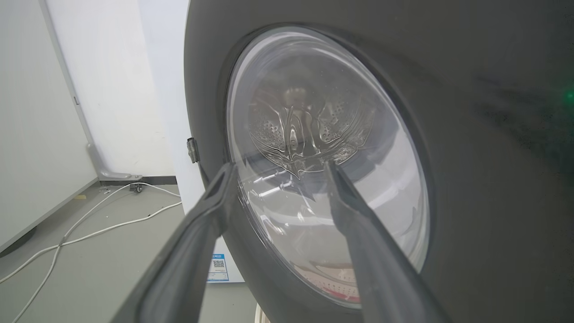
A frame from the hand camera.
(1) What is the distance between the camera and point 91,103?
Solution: 97 cm
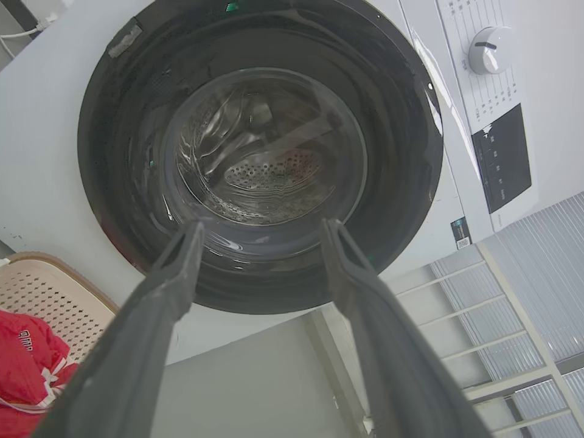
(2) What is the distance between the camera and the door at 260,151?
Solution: 48 cm
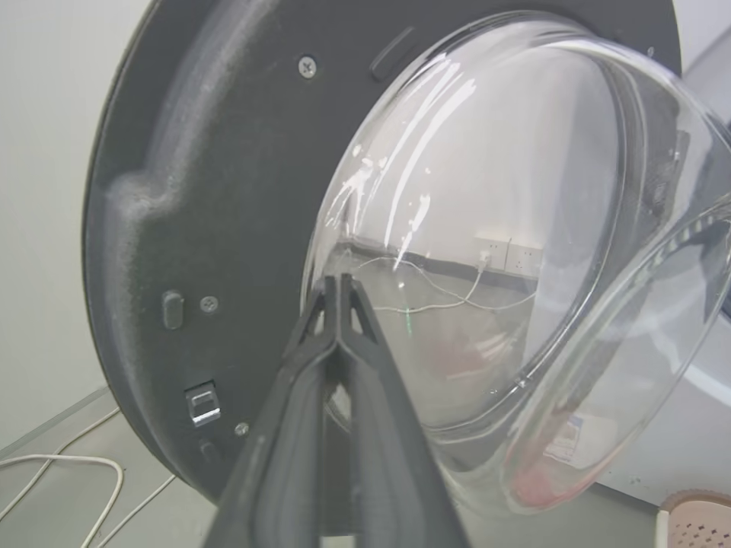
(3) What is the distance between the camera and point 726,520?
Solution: 44 cm
